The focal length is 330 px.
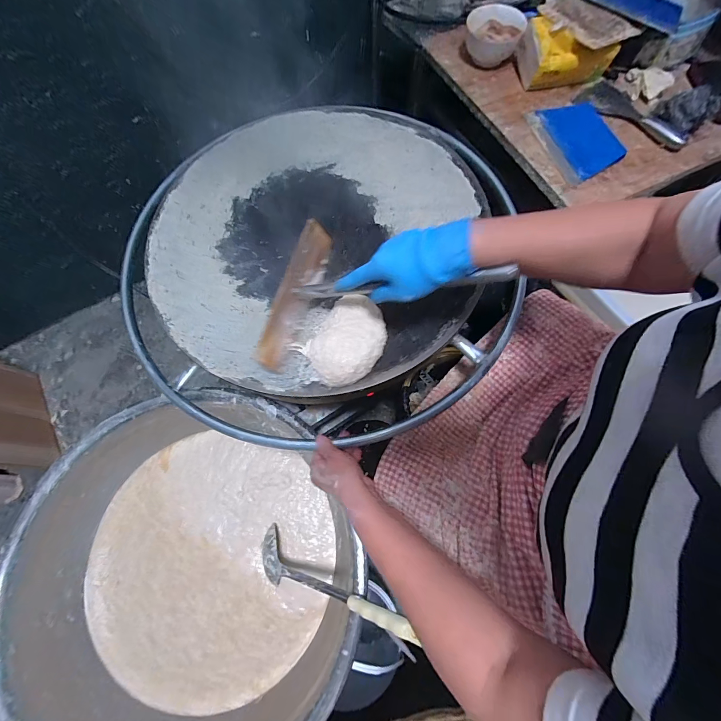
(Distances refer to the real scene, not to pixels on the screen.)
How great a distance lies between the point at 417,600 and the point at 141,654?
620 millimetres

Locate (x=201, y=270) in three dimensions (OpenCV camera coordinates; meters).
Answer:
(-0.262, -0.148, 0.553)

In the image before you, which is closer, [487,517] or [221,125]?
[487,517]

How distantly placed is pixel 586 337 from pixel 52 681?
3.338 feet

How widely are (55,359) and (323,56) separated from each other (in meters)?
1.279

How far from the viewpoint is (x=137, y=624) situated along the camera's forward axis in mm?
620

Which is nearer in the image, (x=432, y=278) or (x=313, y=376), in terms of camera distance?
(x=432, y=278)

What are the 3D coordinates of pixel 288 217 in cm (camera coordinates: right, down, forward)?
(-12.4, -24.5, 57.6)

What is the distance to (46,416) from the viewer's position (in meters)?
1.038

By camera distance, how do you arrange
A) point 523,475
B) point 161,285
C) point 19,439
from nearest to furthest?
point 523,475 → point 161,285 → point 19,439

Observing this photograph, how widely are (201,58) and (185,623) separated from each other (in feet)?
4.220

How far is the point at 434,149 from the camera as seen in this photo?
0.619 meters

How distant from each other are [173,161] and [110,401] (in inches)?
29.49

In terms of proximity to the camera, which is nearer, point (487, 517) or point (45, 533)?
point (487, 517)

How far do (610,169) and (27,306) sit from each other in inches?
65.69

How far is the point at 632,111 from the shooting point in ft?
2.111

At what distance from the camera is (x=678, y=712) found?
154mm

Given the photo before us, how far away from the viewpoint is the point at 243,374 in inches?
19.35

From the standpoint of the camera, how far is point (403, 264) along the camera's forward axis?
0.366 m

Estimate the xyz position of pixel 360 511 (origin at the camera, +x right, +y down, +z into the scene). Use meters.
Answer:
(0.000, 0.172, 0.382)

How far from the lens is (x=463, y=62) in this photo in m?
0.724

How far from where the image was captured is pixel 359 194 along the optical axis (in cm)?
59.5

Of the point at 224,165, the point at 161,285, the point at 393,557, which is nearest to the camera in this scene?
the point at 393,557
